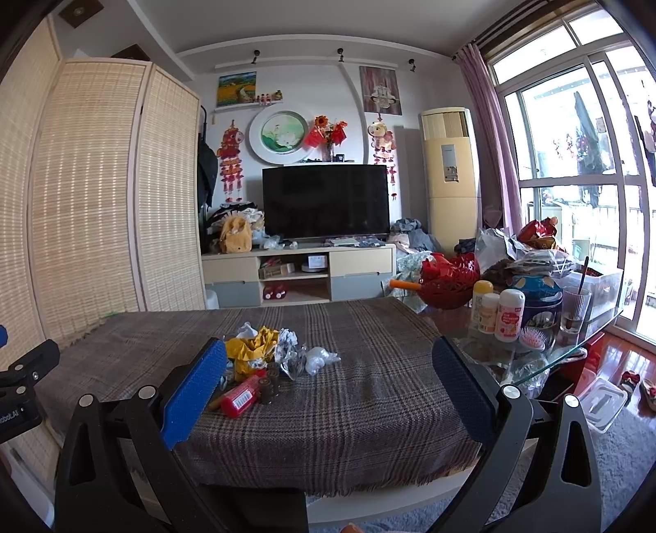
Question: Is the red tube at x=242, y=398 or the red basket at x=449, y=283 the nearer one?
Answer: red tube

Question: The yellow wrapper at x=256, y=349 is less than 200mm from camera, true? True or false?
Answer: false

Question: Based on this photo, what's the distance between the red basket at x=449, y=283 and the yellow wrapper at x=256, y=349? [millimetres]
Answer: 488

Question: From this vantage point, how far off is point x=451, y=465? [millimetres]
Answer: 295

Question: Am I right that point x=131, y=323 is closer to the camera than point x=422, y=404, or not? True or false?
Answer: false

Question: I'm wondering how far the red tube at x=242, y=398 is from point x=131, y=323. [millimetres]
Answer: 568

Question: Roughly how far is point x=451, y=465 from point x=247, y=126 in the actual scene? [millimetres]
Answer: 2595

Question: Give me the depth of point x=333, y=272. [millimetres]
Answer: 1770

